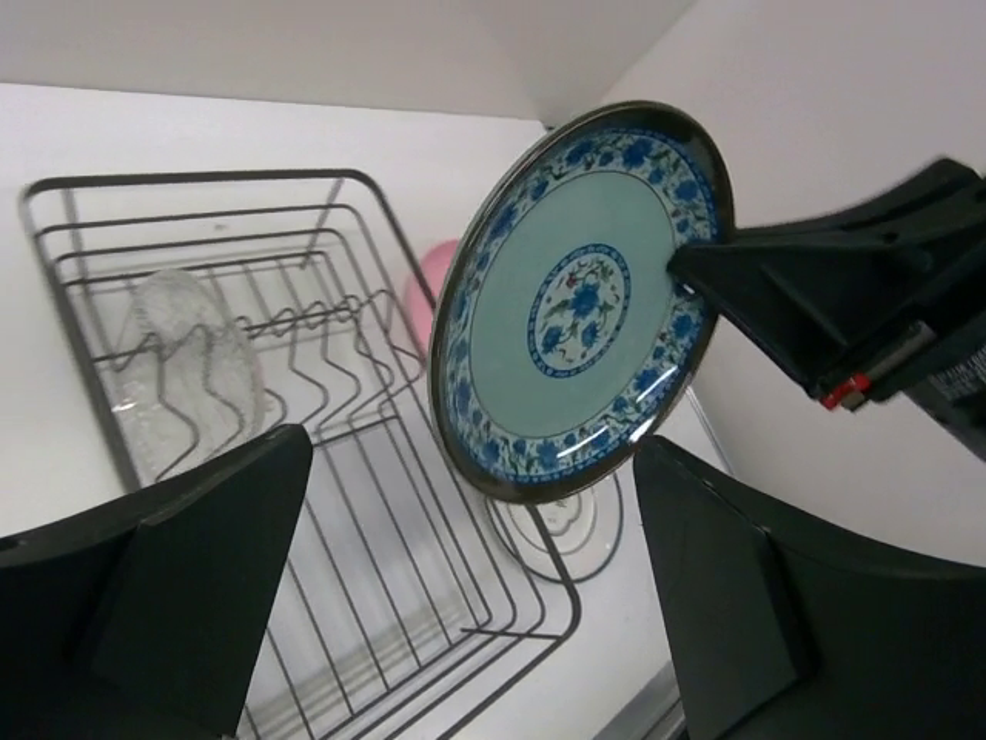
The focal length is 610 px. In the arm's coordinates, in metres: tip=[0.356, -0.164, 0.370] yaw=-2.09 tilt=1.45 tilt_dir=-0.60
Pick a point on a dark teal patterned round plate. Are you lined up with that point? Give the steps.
Dark teal patterned round plate: pixel (570, 343)
Going straight down, the gripper lands at: (194, 626)
Offset right in the picture ≈ 0.059 m
Offset up in the picture ≈ 0.067 m
Picture right, in the arm's axes = (cos(yaw), sin(yaw)) = (cos(-2.09), sin(-2.09)) = (-0.496, -0.868)
Picture up, in the arm's axes = (-sin(yaw), cos(yaw)) = (0.868, -0.496)
Move = offset right × picture right + offset up × picture up = 0.059 × (-0.496, -0.868) + 0.067 × (0.868, -0.496) = (0.029, -0.084) m
Goal = tip + move = (0.356, -0.164) + (0.029, -0.084) = (0.385, -0.248) m
Distance to move = √(0.029² + (-0.084)²) = 0.089 m
Lined up (within 0.02 m)? 0.089 ≥ 0.02, so no
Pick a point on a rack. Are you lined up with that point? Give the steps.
Rack: pixel (405, 612)
Going straight down, the gripper lands at: (194, 626)
Offset right in the picture ≈ 0.155 m
Offset up in the picture ≈ 0.027 m
Picture right, in the arm's axes = (cos(yaw), sin(yaw)) = (cos(-2.09), sin(-2.09)) = (-0.496, -0.868)
Picture up, in the arm's axes = (-sin(yaw), cos(yaw)) = (0.868, -0.496)
Move = offset right × picture right + offset up × picture up = 0.155 × (-0.496, -0.868) + 0.027 × (0.868, -0.496) = (-0.053, -0.148) m
Goal = tip + move = (0.356, -0.164) + (-0.053, -0.148) = (0.303, -0.312) m
Distance to move = √((-0.053)² + (-0.148)²) = 0.157 m
Lined up (within 0.02 m)? 0.157 ≥ 0.02, so no
